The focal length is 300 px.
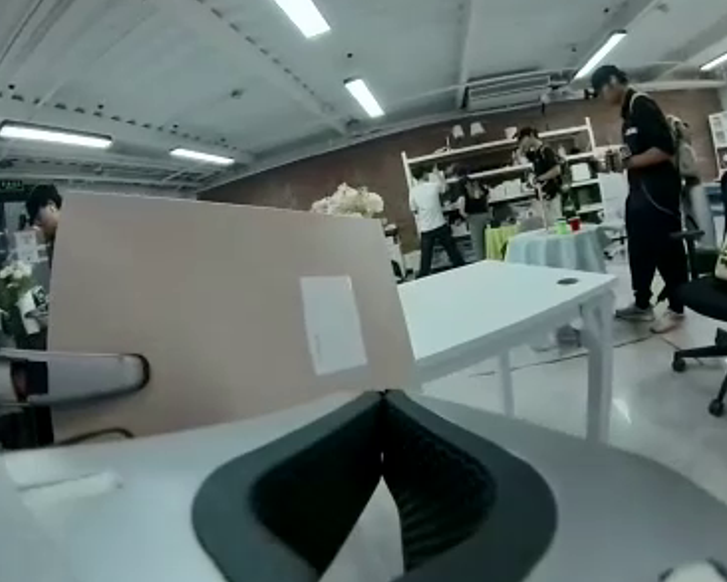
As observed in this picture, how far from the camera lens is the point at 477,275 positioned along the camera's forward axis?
38.85 inches

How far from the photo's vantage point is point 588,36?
2.356 metres

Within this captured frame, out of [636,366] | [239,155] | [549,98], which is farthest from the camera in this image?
[239,155]

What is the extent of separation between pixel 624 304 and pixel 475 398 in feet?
5.037

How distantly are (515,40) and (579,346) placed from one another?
3.508 m

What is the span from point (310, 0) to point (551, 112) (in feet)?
14.174

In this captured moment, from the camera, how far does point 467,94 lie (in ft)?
12.344

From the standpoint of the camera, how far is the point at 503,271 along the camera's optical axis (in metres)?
0.952

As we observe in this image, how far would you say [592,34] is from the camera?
7.550 ft

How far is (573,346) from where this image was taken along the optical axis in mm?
1623

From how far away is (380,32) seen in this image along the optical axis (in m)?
2.300

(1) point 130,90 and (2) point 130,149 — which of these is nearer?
(1) point 130,90

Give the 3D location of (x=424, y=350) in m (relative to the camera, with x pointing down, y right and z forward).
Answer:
(0.107, 0.106, 0.526)

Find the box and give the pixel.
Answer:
[219,306]

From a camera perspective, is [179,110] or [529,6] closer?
[529,6]

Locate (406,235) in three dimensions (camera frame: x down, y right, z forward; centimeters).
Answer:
(-91.2, 70.0, 483.7)

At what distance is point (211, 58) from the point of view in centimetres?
217.5

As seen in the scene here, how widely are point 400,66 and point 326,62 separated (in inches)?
38.06
